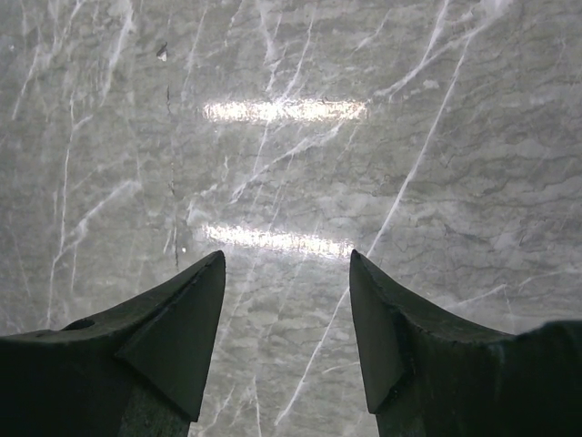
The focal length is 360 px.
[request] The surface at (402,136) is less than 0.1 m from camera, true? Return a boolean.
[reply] false
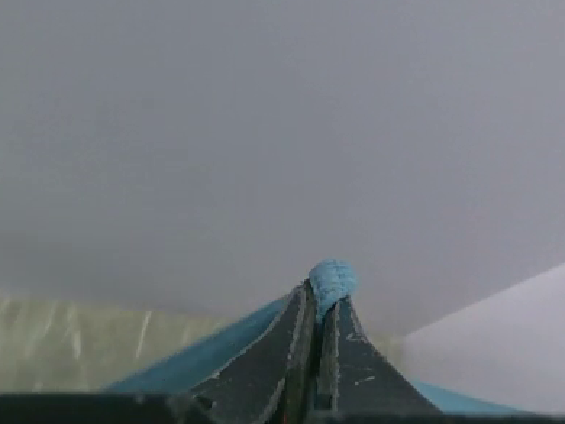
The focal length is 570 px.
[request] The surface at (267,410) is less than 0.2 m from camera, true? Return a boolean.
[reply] true
